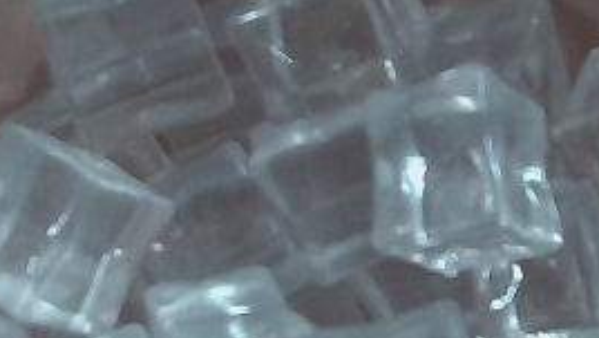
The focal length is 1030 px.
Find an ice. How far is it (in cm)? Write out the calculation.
Position in the image: (52, 242)
Edge pixels: (12, 314), (95, 158)
Size in pixels = sqrt((95 - 12)^2 + (314 - 158)^2) = 177 px
Physical size: about 2.5 cm
Depth = focal length * physical size / size in pixels = 1030 * 2.5 / 177 = 14.5 cm
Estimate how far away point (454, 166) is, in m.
0.14
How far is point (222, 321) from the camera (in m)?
0.15
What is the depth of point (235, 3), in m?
0.16
